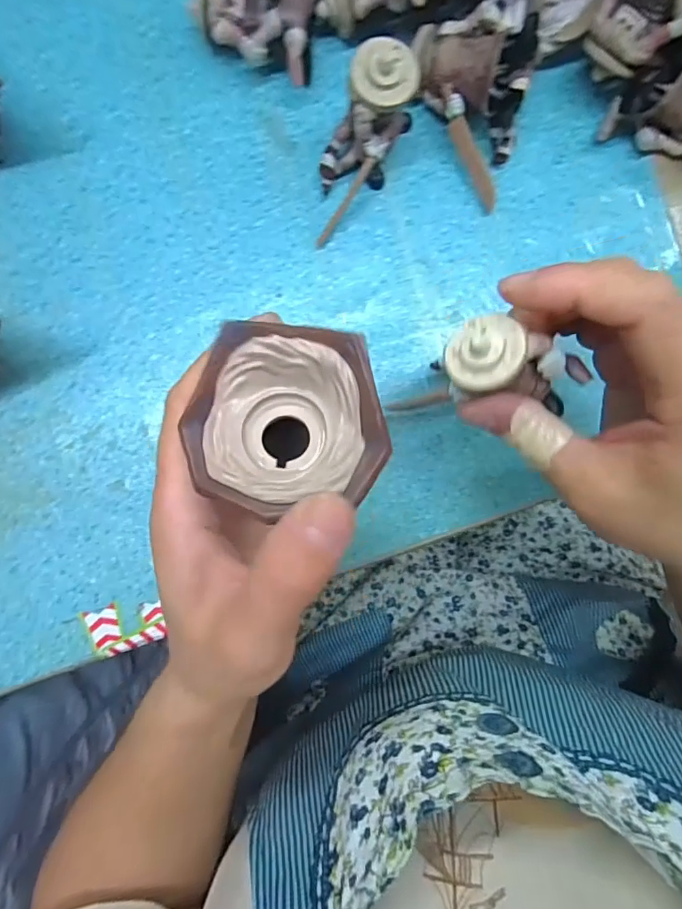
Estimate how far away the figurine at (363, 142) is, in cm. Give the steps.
Edges: (387, 37), (321, 248)
True size ≈ 10.1 cm
Size in pixels = √((387 − 321)² + (248 − 37)²) = 221 px
Focal length ≈ 500 px
Distance from the camera = focal length × true size / size in pixels = 500 × 10.1 / 221 = 22.9 cm
